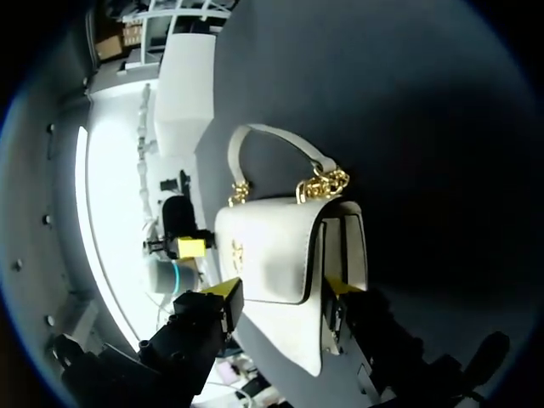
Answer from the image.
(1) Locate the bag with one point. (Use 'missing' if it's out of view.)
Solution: 272,246
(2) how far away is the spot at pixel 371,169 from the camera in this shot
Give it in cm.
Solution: Approximately 10.5 cm.
